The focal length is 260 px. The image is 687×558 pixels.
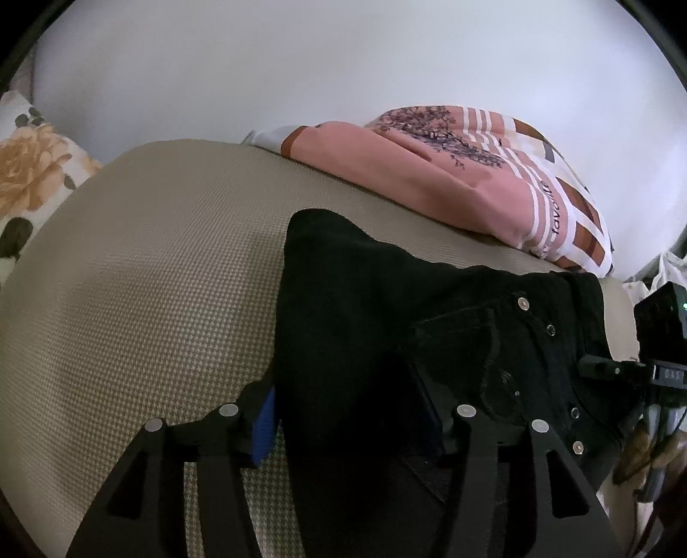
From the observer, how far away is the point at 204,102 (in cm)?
30.9

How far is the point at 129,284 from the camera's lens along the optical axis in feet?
0.419

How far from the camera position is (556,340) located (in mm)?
139

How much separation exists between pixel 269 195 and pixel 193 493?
0.753 ft

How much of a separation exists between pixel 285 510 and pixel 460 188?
280 mm

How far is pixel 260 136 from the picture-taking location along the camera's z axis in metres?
0.286

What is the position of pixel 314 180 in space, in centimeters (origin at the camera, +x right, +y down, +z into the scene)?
(-3.1, -11.5, 25.9)

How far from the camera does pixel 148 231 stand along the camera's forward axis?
0.518 feet

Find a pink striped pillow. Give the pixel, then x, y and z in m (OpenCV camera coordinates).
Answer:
(472,180), at (0.128, -0.110, 0.225)

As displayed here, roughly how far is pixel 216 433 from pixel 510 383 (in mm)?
140

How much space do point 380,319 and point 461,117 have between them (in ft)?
1.328

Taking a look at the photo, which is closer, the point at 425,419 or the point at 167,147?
the point at 425,419

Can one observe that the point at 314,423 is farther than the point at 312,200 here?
No

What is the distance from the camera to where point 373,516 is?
6.8 centimetres

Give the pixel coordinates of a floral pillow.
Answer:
[26, 184]

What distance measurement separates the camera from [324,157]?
262mm

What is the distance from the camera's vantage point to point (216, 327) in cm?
13.2

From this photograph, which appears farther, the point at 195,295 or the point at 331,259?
the point at 195,295

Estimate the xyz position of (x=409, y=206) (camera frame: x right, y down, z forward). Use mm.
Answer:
(69, -89, 265)
